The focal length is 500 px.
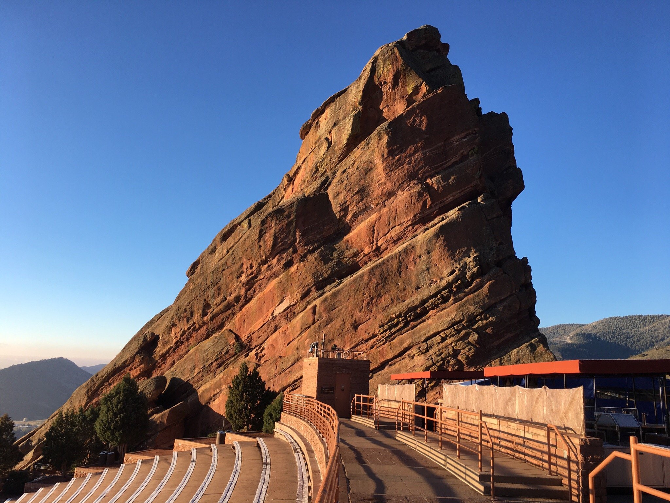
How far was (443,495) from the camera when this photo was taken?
9078mm

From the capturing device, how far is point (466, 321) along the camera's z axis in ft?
121

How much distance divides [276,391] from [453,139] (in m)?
26.1

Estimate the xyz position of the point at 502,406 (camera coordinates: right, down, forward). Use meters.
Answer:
(4.54, 4.18, 13.59)

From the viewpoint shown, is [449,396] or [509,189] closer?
[449,396]

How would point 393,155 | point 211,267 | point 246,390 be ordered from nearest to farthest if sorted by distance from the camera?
point 246,390
point 393,155
point 211,267

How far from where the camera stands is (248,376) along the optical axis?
3659 centimetres

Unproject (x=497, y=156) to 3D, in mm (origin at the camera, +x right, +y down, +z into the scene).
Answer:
(15683, -9208, 48594)

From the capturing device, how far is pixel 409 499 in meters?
8.70

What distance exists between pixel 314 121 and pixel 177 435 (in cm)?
3423

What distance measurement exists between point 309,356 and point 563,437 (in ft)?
79.1

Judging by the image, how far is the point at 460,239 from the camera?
129 feet

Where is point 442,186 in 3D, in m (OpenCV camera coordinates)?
(9.05, -5.45, 42.25)

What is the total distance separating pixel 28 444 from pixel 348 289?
33.2 meters

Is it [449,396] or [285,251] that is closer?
[449,396]

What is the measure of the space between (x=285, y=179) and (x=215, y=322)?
16.8m

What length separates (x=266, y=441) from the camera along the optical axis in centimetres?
2408

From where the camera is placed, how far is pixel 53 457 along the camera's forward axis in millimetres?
39844

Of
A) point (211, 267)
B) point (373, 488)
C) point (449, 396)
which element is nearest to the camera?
point (373, 488)

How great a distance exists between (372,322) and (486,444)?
2602 centimetres

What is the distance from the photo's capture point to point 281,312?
4525 cm

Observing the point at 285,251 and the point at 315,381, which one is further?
the point at 285,251

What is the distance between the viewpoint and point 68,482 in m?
33.2
